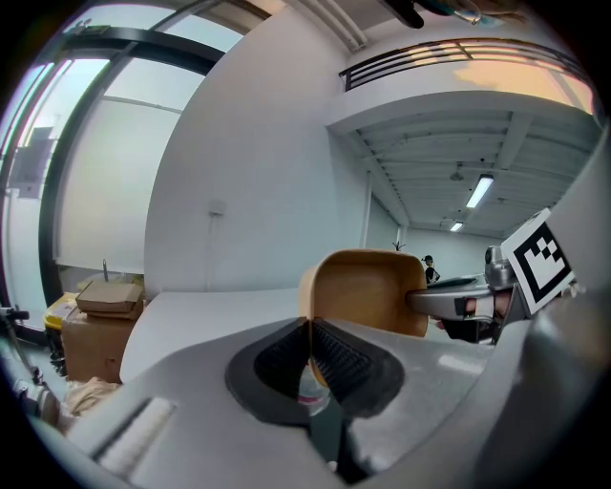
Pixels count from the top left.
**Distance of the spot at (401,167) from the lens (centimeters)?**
195.6 centimeters.

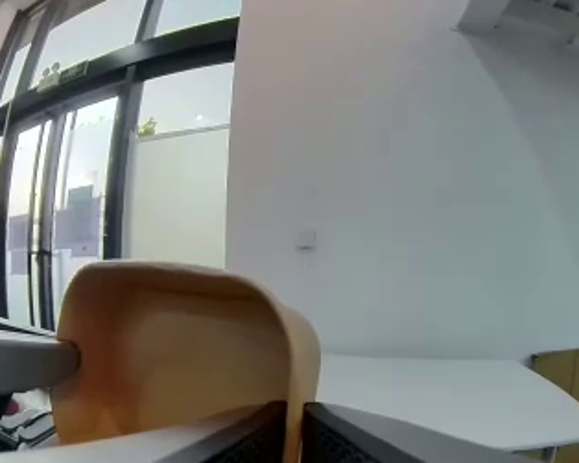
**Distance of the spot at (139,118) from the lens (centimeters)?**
185.6 centimeters.

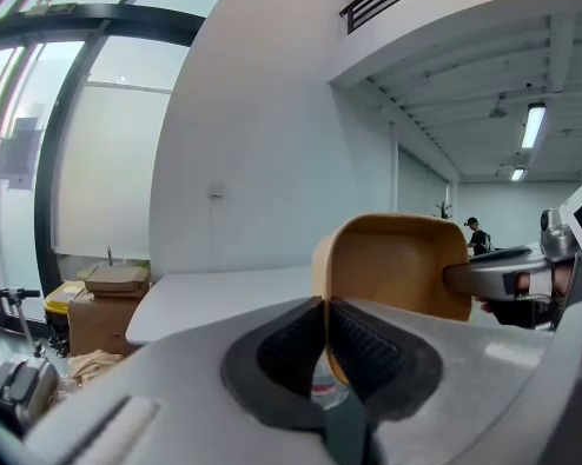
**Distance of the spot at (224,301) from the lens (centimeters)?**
74.3 centimeters.

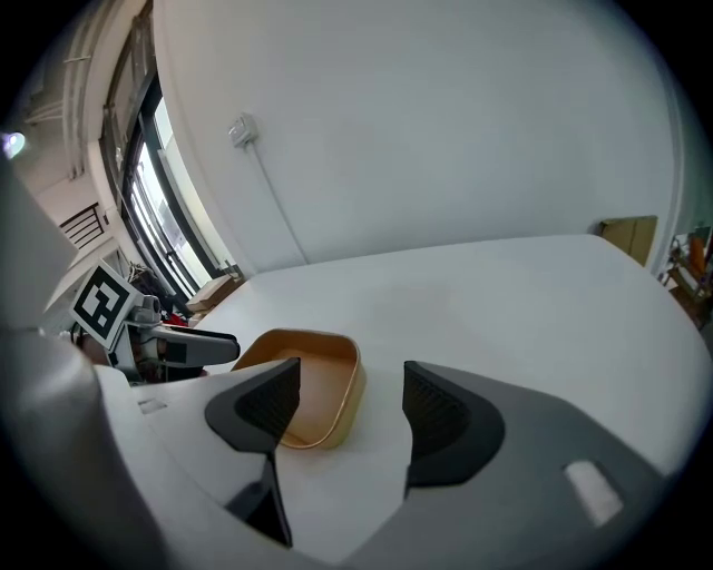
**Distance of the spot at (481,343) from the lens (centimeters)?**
15.9 centimeters.

